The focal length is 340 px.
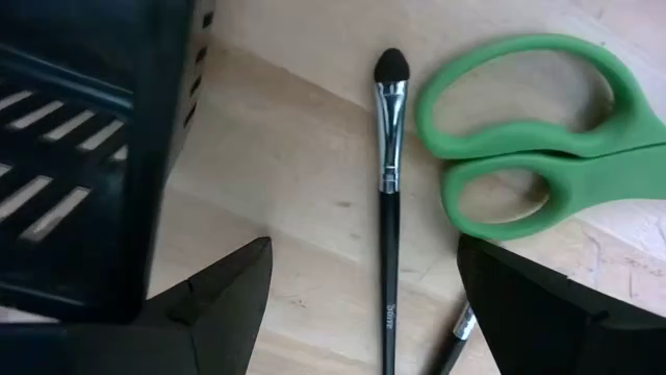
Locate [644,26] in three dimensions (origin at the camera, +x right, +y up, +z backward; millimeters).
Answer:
(71, 38, -77)

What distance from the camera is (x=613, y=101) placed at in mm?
84

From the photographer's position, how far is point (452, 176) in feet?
0.31

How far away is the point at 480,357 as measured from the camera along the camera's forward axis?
0.440 feet

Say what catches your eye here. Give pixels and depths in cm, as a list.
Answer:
- green scissors (541,135): 8.4 cm

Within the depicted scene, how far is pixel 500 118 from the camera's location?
88 mm

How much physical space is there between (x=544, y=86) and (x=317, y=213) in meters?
0.07

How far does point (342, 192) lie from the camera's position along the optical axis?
0.10 metres

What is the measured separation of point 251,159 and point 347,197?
0.03 meters

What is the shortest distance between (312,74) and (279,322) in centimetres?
8.7

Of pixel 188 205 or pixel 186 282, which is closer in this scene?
pixel 186 282

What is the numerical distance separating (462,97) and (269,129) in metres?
0.05

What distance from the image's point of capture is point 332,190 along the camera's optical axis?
9.7cm

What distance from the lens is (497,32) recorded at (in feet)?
0.26

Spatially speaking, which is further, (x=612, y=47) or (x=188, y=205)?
(x=188, y=205)

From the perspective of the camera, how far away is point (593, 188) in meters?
0.09

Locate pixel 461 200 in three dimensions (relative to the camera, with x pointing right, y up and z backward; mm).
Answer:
(38, -3, -101)
